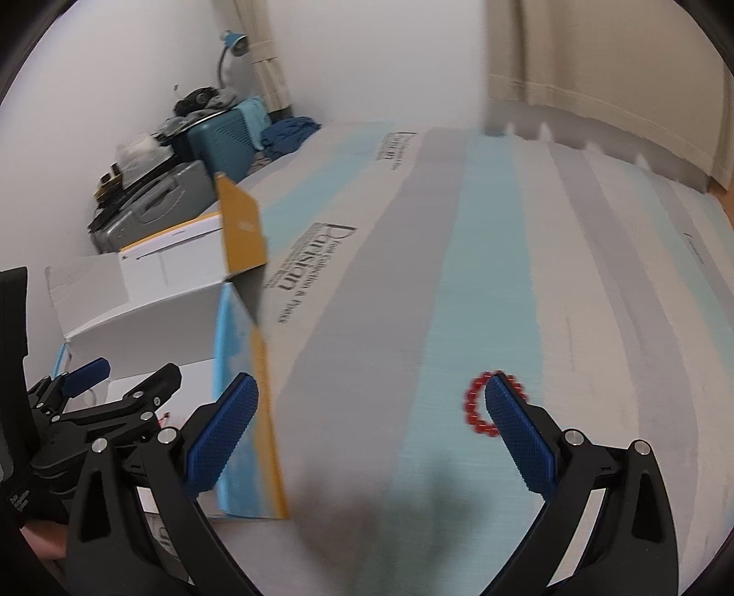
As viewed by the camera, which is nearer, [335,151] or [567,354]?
[567,354]

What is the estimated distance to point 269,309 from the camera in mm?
400

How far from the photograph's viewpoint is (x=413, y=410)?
27.9 cm

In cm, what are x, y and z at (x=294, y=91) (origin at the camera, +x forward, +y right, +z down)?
(95.8, -35.5, -90.7)

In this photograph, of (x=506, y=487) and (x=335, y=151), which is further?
(x=335, y=151)

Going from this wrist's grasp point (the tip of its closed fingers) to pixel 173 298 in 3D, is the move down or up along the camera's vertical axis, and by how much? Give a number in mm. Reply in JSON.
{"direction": "up", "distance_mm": 37}

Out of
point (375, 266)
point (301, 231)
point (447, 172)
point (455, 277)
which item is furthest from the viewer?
point (447, 172)

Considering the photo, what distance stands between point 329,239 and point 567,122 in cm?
101.7

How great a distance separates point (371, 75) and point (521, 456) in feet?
3.939

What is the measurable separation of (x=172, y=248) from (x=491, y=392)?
0.574 meters

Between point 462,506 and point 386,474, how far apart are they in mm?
81

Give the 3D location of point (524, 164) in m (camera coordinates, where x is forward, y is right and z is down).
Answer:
(0.690, 0.447, -0.401)

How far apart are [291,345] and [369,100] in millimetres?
1032

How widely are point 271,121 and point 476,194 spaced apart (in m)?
0.934

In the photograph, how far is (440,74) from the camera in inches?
30.62

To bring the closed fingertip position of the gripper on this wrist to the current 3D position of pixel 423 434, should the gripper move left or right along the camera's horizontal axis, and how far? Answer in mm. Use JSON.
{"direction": "right", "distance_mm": 47}

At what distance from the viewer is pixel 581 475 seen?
0.047 m

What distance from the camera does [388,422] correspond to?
0.272m

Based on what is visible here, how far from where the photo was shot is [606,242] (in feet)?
1.462

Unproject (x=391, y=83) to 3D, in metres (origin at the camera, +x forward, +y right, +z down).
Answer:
(0.854, 0.061, -0.825)

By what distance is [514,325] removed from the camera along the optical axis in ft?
1.117

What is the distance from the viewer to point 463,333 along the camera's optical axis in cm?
34.2

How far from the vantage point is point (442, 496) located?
21.1 cm

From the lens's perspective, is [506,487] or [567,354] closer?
[506,487]

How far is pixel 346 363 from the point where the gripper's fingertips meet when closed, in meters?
0.205

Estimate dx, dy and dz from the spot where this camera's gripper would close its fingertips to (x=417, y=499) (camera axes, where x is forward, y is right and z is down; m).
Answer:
(0.083, 0.038, 0.151)

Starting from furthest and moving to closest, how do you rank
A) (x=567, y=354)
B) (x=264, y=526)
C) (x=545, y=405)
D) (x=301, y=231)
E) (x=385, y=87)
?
1. (x=385, y=87)
2. (x=301, y=231)
3. (x=567, y=354)
4. (x=545, y=405)
5. (x=264, y=526)
